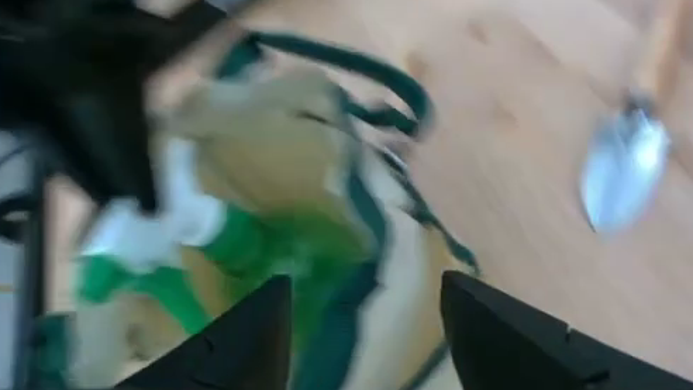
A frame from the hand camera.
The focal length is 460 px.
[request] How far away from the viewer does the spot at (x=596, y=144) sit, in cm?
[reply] 27.5 centimetres
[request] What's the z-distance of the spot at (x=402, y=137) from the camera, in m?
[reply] 0.338 metres
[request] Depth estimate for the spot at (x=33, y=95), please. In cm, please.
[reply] 16.3 centimetres
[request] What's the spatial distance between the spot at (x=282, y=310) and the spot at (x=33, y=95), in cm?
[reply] 14.2 centimetres
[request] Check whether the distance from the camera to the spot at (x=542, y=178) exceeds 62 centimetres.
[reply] no
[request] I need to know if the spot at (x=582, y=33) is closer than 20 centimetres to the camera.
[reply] no
